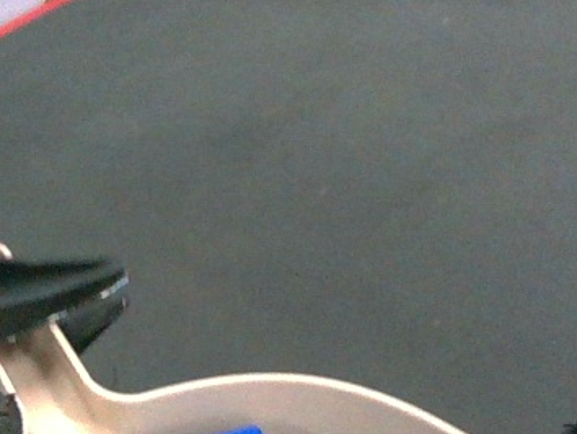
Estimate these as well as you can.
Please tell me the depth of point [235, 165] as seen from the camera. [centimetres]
66.5
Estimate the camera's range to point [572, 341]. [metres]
0.455
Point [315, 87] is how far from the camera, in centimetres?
79.5
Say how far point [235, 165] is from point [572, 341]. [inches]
13.9
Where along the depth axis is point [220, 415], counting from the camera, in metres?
0.229
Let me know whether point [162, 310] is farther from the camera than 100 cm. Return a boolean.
false
